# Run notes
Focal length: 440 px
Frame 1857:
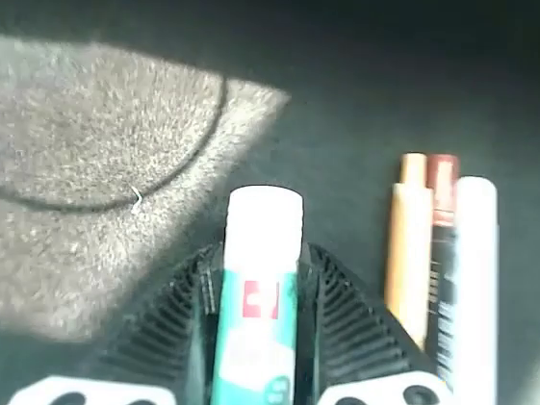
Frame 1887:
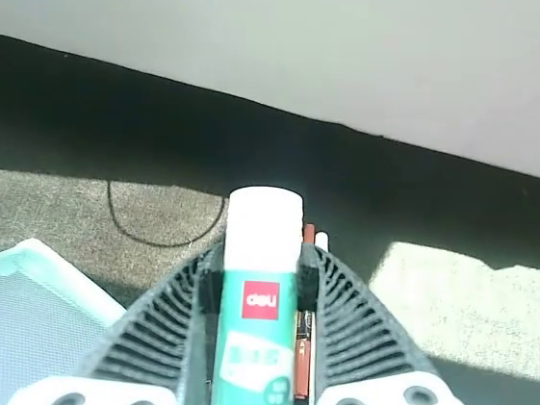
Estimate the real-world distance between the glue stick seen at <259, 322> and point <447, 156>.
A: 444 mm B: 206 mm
A
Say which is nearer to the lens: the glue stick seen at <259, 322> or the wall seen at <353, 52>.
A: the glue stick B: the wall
A
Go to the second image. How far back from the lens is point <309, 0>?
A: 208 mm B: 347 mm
B
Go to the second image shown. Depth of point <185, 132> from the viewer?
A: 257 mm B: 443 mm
B
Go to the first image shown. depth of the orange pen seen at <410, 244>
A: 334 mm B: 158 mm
B
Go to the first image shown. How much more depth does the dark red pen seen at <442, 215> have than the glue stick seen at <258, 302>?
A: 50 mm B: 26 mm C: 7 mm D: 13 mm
A
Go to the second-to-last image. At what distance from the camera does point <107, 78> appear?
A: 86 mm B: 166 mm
B
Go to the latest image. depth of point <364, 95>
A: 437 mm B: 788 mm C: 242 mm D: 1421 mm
A
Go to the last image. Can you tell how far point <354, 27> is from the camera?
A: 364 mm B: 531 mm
A
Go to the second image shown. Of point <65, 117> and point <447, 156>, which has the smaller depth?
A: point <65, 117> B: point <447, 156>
A
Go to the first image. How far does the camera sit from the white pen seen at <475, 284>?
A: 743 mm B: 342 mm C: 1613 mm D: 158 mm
D
